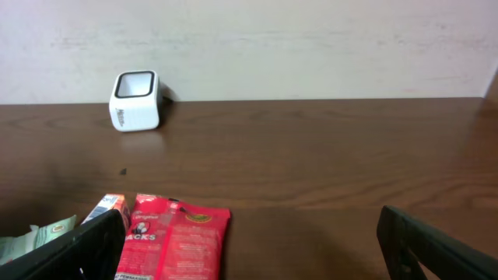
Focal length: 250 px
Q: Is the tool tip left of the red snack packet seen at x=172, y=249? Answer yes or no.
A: no
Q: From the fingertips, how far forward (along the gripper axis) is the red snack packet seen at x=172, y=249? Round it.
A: 10 centimetres
